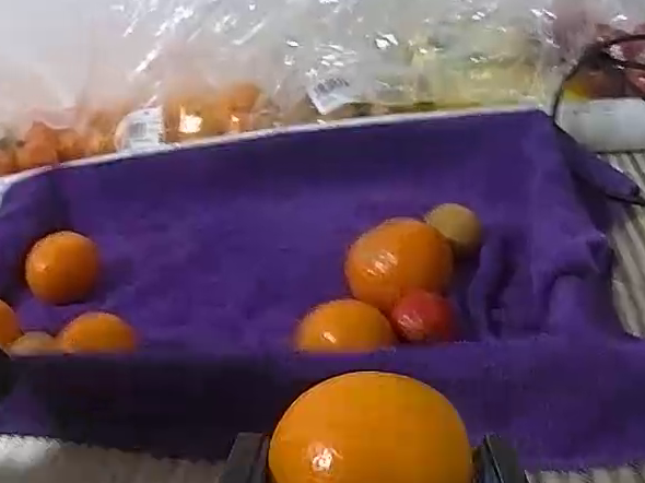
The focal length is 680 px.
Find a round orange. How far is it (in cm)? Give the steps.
Position in the image: (400, 256)
Opposite edges: (346, 281), (449, 244)
Span in the image = √((449 - 346)² + (281 - 244)²) = 109 px
Real span ≈ 4.3 cm
Distance from the camera = focal length × real span / span in the image = 680 × 4.3 / 109 = 26.8 cm
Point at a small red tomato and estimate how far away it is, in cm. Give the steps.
Position in the image: (424, 315)
Opposite edges: (389, 317), (455, 314)
Span in the image = √((455 - 389)² + (317 - 314)²) = 66 px
Real span ≈ 2.3 cm
Distance from the camera = focal length × real span / span in the image = 680 × 2.3 / 66 = 23.7 cm
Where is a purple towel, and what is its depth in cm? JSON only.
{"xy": [218, 242], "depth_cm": 35.9}
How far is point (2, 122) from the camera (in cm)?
53.5
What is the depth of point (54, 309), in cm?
32.6
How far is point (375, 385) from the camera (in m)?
0.11
